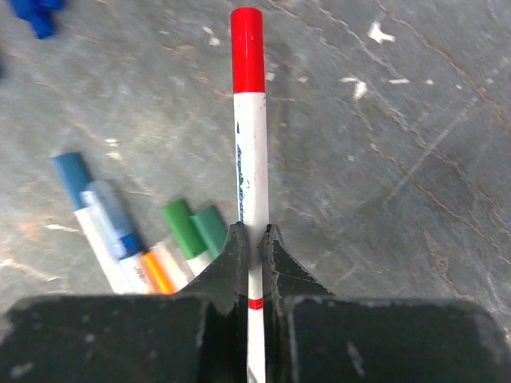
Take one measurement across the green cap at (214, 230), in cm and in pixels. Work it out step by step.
Actual span ≈ 1.3 cm
Edges: (202, 237), (224, 225)
Apparent span = sqrt((224 - 202)^2 + (237 - 225)^2) = 25 px
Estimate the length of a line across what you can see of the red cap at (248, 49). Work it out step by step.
Actual span ≈ 1.2 cm
Edges: (231, 50), (262, 49)
Apparent span = sqrt((262 - 231)^2 + (50 - 49)^2) = 31 px
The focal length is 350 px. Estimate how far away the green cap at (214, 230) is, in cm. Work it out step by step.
Distance = focal length * actual span / apparent span = 350 * 1.3 / 25 = 18.2 cm
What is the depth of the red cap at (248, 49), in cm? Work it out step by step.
Distance = focal length * actual span / apparent span = 350 * 1.2 / 31 = 13.5 cm
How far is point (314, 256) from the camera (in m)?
0.178
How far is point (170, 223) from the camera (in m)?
0.175
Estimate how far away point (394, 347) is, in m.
0.031
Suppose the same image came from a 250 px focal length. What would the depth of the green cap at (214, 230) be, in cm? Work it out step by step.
Distance = focal length * actual span / apparent span = 250 * 1.3 / 25 = 13.0 cm
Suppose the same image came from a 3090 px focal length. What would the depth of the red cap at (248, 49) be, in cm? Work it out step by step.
Distance = focal length * actual span / apparent span = 3090 * 1.2 / 31 = 119.6 cm
